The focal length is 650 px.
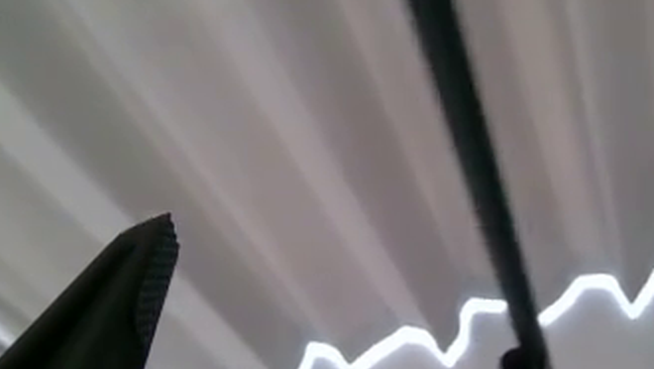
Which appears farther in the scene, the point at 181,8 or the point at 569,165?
the point at 569,165

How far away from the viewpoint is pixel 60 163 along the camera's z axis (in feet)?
3.282

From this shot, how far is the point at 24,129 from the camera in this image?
95.7 cm

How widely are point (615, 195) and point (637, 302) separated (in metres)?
0.251

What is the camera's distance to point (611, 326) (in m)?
1.157

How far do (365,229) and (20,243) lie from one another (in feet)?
1.930

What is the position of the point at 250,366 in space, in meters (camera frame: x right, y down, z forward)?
(-0.157, 0.379, 1.323)

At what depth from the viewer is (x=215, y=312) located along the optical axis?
122.7 cm

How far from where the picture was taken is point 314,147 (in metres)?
0.995

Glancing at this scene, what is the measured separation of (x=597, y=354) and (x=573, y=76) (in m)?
0.536

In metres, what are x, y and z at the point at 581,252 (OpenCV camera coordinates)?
(0.478, 0.128, 1.170)

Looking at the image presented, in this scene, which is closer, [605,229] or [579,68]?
[579,68]

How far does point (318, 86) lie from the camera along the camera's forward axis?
0.926 m

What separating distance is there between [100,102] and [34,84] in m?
0.084

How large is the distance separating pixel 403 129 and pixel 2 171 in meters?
0.613

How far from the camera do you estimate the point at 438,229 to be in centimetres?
115.1

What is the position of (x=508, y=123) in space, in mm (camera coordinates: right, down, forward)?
(280, -92, 986)

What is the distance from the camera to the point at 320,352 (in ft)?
4.424

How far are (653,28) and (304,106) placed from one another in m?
0.491

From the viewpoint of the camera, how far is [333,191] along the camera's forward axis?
1.056 metres

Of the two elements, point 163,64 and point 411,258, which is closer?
point 163,64
